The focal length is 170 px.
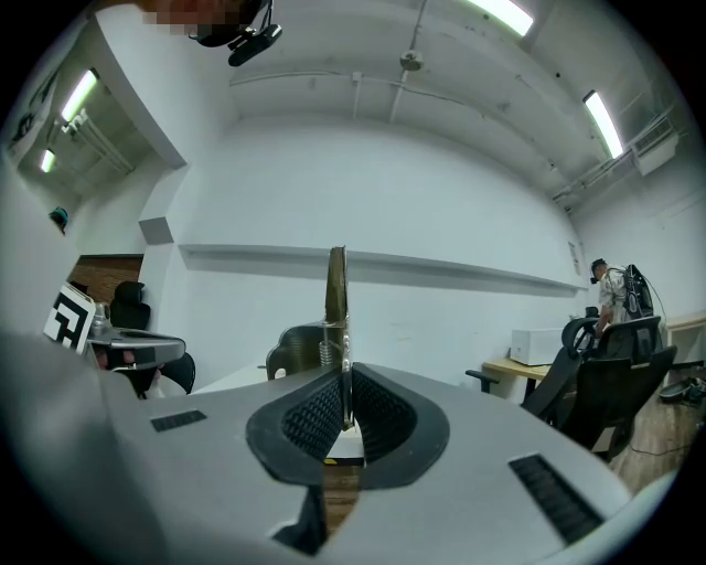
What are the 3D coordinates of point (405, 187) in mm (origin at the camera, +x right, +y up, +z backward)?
(424, 739, -1182)

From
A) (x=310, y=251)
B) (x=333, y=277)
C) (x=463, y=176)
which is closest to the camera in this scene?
(x=333, y=277)

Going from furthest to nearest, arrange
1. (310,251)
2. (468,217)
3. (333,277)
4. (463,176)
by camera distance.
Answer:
1. (463,176)
2. (468,217)
3. (310,251)
4. (333,277)

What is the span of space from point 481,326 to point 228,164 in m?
2.58

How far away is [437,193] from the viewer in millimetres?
1208

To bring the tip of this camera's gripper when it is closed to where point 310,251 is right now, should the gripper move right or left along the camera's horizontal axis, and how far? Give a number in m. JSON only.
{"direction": "left", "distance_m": 0.258}

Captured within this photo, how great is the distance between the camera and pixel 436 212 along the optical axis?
1152 mm

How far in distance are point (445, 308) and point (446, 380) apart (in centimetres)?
54.0

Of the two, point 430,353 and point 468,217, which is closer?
point 430,353

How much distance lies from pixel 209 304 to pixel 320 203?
42.90 inches

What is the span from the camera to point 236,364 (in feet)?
3.01

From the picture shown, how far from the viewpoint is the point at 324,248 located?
3.263ft

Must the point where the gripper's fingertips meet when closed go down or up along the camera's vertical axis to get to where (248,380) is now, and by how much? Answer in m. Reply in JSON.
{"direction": "down", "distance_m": 0.426}

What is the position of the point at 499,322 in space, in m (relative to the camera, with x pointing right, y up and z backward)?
(1.306, -0.379, -1.162)

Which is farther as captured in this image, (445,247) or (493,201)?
(493,201)

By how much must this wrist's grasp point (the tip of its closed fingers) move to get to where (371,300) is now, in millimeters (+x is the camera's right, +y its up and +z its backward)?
(138, -87, -1004)

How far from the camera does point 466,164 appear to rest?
139.5 centimetres

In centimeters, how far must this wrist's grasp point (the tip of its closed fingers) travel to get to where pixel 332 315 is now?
3.2

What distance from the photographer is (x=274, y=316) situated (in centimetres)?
102.5

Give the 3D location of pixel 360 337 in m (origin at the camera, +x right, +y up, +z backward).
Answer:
(0.054, -0.372, -1.046)

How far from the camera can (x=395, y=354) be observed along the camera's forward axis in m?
1.04

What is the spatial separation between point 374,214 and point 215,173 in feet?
4.74

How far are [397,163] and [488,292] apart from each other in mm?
1385

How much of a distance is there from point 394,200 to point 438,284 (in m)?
0.71

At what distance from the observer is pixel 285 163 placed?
1.13 meters

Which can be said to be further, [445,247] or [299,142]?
[299,142]

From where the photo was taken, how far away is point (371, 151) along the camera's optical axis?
1258mm
